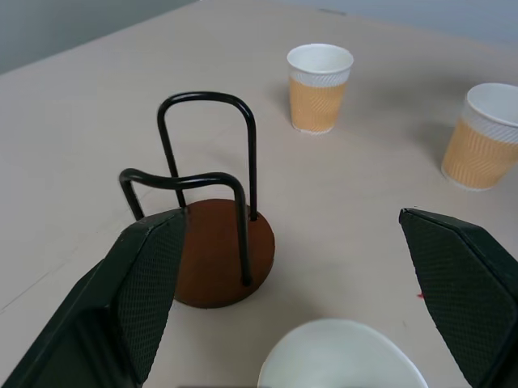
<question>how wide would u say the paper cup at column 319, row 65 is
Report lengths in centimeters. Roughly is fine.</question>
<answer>6 centimeters</answer>
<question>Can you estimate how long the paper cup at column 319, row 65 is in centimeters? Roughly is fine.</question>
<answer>10 centimeters</answer>
